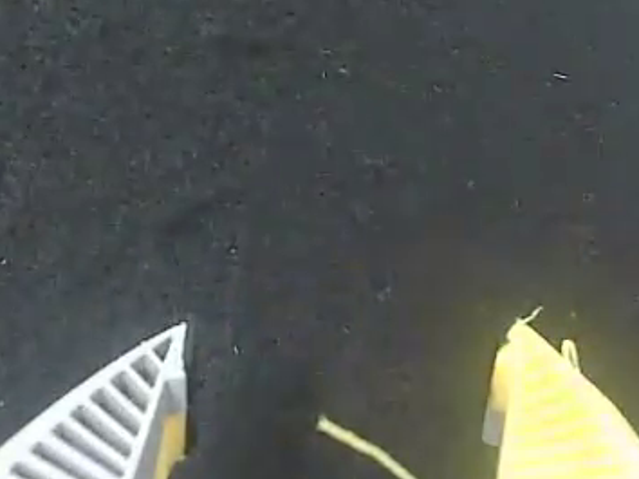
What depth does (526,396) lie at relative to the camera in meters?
0.126

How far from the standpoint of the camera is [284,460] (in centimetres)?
17.3

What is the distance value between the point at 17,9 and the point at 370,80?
0.095 m

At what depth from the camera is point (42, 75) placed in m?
0.199

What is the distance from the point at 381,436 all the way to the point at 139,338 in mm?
57

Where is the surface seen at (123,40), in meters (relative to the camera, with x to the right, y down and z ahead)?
(-0.051, -0.051, 0.210)

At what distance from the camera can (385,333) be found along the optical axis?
0.634ft

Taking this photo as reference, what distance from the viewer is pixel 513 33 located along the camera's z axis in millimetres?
252

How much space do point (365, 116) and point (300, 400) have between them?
0.268ft

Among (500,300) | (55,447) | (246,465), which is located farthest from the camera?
(500,300)

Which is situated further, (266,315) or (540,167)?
(540,167)

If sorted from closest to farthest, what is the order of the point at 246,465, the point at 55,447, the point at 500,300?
the point at 55,447
the point at 246,465
the point at 500,300

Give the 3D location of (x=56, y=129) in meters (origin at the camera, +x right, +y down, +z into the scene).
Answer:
(-0.063, -0.026, 0.193)

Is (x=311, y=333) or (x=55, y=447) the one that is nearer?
(x=55, y=447)

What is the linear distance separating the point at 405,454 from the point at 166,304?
0.062m

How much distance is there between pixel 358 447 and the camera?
0.178 metres

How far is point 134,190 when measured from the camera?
7.54 inches

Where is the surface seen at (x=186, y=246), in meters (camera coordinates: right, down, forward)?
(-0.031, 0.002, 0.188)

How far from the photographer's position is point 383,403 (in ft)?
0.606

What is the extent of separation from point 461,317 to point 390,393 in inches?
1.11

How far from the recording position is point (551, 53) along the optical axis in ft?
0.827

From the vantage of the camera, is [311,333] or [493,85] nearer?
[311,333]
